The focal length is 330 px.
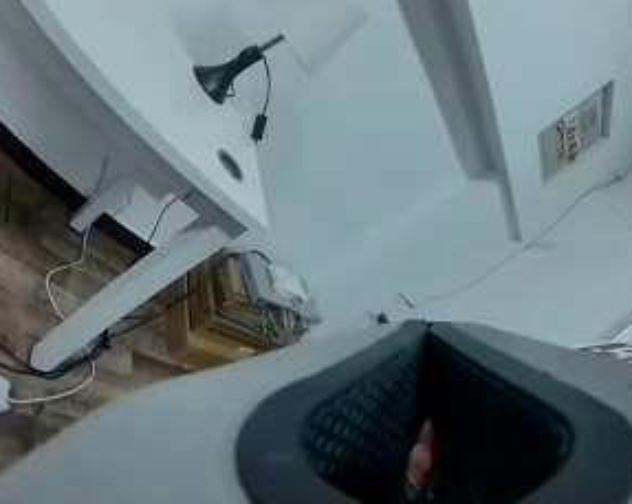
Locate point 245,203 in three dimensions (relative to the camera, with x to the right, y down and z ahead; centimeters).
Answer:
(-11.2, -7.3, 54.2)

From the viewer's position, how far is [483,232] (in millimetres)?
1683

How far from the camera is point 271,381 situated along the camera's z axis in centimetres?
8.5

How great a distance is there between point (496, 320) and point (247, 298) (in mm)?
1345

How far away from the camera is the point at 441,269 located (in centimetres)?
181.1

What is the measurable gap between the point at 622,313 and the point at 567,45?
4.794 feet

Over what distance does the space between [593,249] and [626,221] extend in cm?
30.9

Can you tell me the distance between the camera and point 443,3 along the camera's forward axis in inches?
31.90

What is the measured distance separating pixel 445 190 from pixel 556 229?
91.5cm

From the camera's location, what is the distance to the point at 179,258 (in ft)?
1.982

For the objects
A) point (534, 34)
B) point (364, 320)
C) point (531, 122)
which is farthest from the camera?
point (364, 320)

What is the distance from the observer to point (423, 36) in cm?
89.3

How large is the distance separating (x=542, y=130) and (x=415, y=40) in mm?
736

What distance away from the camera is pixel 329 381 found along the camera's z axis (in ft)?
0.271

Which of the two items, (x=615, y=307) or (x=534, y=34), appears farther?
(x=615, y=307)

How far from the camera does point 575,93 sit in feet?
3.342

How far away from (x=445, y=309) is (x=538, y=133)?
115.5cm

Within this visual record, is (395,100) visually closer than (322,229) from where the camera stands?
Yes

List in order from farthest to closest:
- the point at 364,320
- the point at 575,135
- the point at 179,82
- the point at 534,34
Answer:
the point at 364,320
the point at 575,135
the point at 534,34
the point at 179,82

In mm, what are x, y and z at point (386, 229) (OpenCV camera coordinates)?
(318, -95, 1525)

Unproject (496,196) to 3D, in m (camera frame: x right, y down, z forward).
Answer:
(0.911, -0.253, 1.521)

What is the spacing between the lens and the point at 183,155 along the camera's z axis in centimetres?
43.9
